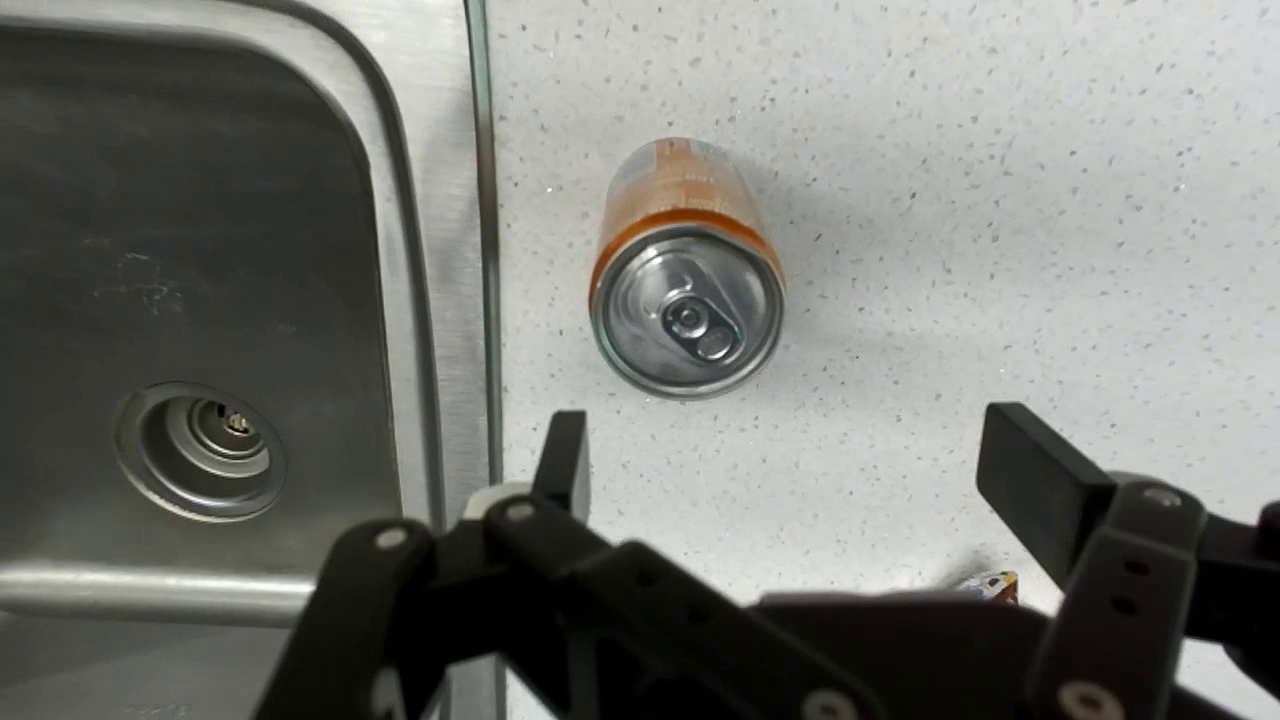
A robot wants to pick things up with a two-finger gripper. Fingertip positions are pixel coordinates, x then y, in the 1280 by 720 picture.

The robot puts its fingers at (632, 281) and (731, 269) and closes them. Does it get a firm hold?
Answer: No

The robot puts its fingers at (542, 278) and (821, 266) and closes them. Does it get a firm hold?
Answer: Yes

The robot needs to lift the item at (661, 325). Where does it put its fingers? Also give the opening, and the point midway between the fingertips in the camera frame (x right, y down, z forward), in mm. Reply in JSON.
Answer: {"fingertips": [[562, 291], [804, 259]], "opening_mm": 76, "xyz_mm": [11, -24, 228]}

